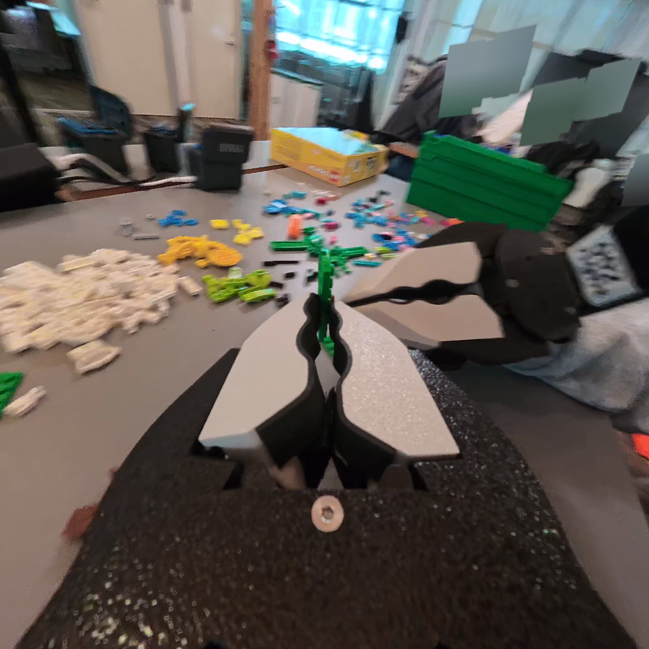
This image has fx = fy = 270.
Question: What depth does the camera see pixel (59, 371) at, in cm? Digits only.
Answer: 16.6

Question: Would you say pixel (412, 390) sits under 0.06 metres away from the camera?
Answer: No.

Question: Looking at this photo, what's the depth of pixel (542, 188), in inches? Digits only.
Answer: 20.1

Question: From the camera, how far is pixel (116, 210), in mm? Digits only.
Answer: 314

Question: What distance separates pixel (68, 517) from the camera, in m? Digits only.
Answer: 0.120

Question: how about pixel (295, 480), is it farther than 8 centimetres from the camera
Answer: Yes.

